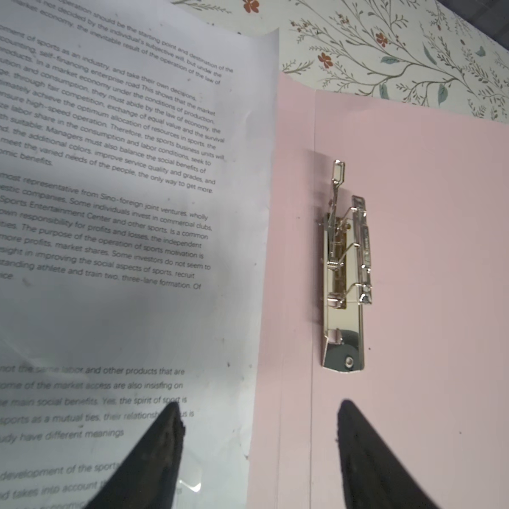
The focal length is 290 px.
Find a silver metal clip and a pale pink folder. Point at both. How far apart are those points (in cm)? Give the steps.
Silver metal clip: pixel (347, 250), depth ≈ 19.2 cm
Pale pink folder: pixel (477, 391), depth ≈ 22.4 cm
Gap in the image plane ≈ 15.2 cm
Depth gap = 22.4 - 19.2 = 3.2 cm
Straight-line distance = √(gap in the image plane² + depth gap²) = √(15.2² + 3.2²) = 15.5 cm
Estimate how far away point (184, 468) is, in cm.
14.2
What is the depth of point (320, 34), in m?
0.255
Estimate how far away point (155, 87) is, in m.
0.178
